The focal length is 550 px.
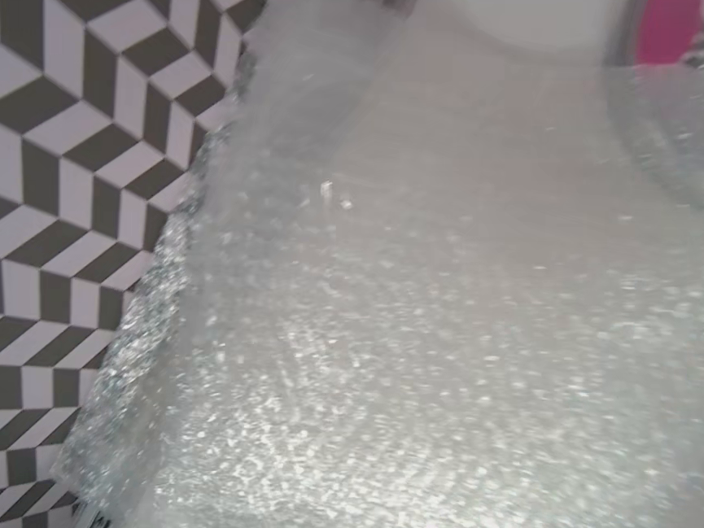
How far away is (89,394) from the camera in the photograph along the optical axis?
340mm

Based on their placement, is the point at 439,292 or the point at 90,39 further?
the point at 439,292

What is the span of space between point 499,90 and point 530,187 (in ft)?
0.197

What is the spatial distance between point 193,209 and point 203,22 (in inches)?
3.93

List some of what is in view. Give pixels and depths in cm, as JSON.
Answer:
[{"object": "bubble wrap", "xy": [387, 360], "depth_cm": 30.2}]

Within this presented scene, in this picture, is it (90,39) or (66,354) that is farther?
(66,354)

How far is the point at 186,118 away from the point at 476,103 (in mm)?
167

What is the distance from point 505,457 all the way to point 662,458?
71 mm

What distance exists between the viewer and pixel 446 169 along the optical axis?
1.039 ft

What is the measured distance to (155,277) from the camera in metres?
0.331

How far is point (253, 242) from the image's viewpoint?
1.072 feet

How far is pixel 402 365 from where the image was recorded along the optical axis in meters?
0.299

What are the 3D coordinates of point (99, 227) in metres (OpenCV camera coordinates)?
(-0.136, -0.018, 0.292)

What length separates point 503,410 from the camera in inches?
11.11

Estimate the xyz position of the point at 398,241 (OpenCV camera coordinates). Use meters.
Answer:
(0.026, -0.012, 0.313)

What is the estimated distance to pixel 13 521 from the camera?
34.2 cm

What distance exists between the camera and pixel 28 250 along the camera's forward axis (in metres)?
0.264
